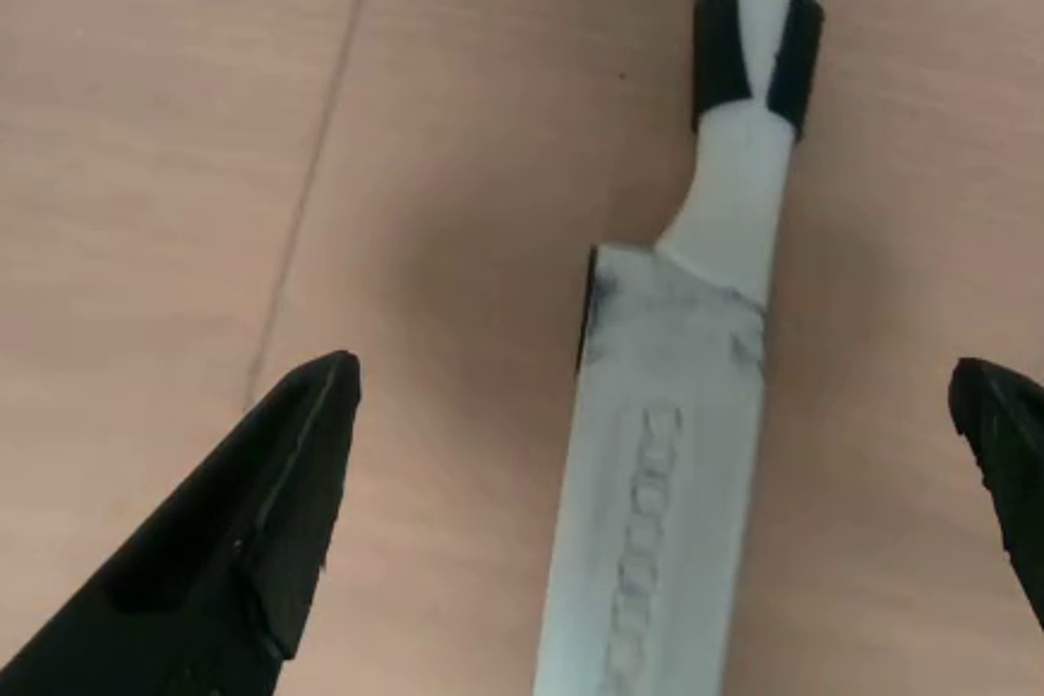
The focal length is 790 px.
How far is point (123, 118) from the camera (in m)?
0.211
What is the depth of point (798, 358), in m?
0.202
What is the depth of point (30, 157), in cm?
20.8
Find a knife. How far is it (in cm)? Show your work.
Pixel: (656, 519)
Opposite edges: (577, 373), (763, 401)
Span in the image = √((763 - 577)² + (401 - 373)²) = 188 px
Actual span ≈ 4.4 cm
Depth = focal length × actual span / span in the image = 790 × 4.4 / 188 = 18.5 cm
